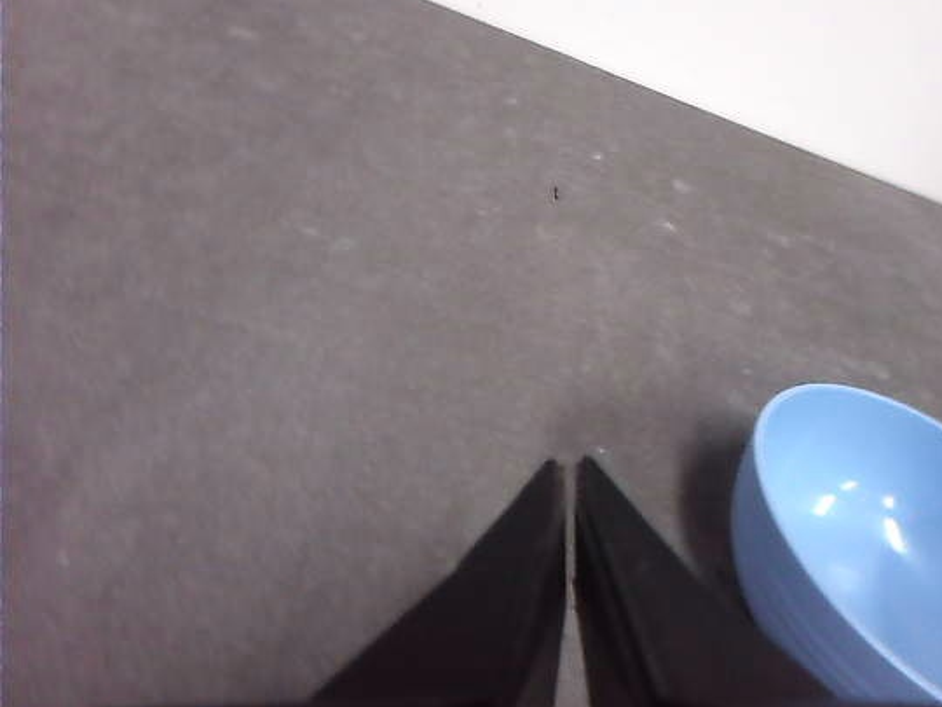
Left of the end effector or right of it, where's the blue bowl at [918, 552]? right
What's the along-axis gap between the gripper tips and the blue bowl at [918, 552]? about 149 mm
